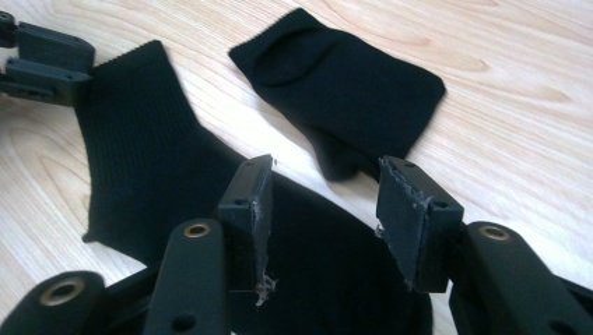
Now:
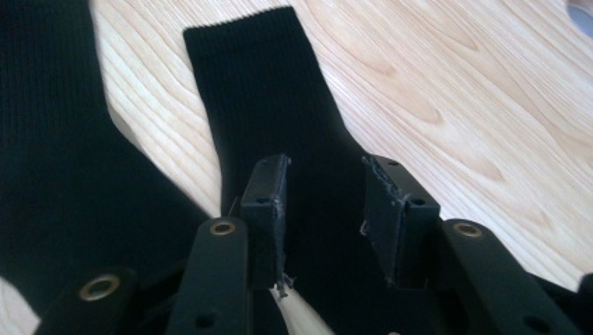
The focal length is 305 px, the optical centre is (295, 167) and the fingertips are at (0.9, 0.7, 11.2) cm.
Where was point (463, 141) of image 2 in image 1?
[515, 78]
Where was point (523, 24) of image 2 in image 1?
out of view
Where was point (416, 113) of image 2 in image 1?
[461, 67]
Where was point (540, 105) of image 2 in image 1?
[579, 30]
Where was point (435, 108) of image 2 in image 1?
[478, 58]
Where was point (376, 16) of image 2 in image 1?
[397, 4]
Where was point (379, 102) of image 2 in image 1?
[425, 67]
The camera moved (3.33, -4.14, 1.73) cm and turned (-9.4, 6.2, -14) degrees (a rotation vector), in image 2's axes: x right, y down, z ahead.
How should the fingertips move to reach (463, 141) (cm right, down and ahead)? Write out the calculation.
Same point in image 1: (515, 78)
Lens distortion: small
With the camera's turn undone = (515, 78) rotated by (9.4, -6.2, 14) degrees = (497, 82)
Disparity in y = 82 - 141 = -59 px
Pixels from centre = 82 - 167 = -85 px
Depth = (focal length · move down - pixels from centre · move ahead) / disparity = (305 · (-4.14) - (-85) · 1.73) / (-59) = (-1262.7 - (-147.05)) / (-59) = -1115.65 / (-59) = 18.9 cm
Right of the camera = (x - centre x) · depth / focal length = (463 - 295) · 18.9 / 305 = 10.4 cm
Down from the camera = (y - centre y) · depth / focal length = (141 - 167) · 18.9 / 305 = -1.6 cm
From the fingertips = (right, down, depth) - fingertips = (10.4, -1.6, 18.9) - (0.9, 0.7, 11.2) = (9.5, -2.3, 7.7) cm
Between the fingers? no
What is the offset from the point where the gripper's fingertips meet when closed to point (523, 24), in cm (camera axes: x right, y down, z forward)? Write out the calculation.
Same point in image 1: out of view, so can't triangulate
Estimated depth ≈ 21.8 cm
Right of the camera ≈ 16.5 cm
Down from the camera ≈ -10.3 cm
From the fingertips = (right, down, depth) - fingertips = (16.5, -10.3, 21.8) - (0.9, 0.7, 11.2) = (15.6, -11.0, 10.6) cm
Between the fingers? no
